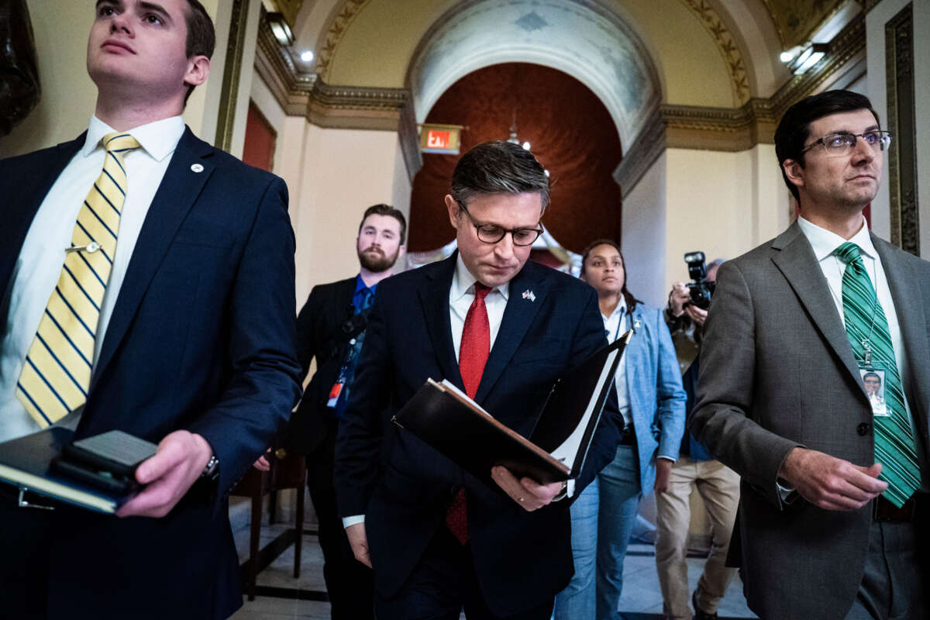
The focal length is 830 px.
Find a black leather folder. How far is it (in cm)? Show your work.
Position in the image: (504, 442)
Edge pixels: (394, 422), (603, 409)
Size in pixels = √((603 - 394)² + (422 - 409)²) = 209 px
Physical size ≈ 29.0 cm
Depth = focal length × physical size / size in pixels = 830 × 29.0 / 209 = 115.2 cm
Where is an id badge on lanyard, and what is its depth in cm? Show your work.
Position in the image: (873, 382)
Edge pixels: (864, 343), (882, 416)
Size in pixels = √((882 - 864)² + (416 - 343)²) = 75 px
Physical size ≈ 12.4 cm
Depth = focal length × physical size / size in pixels = 830 × 12.4 / 75 = 137.2 cm
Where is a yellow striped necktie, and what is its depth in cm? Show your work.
Position in the image: (77, 297)
Edge pixels: (41, 425), (125, 135)
Size in pixels = √((125 - 41)² + (425 - 135)²) = 302 px
Physical size ≈ 37.6 cm
Depth = focal length × physical size / size in pixels = 830 × 37.6 / 302 = 103.3 cm
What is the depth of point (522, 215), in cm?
138.5
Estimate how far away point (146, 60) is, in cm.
116.1
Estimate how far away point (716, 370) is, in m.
1.431
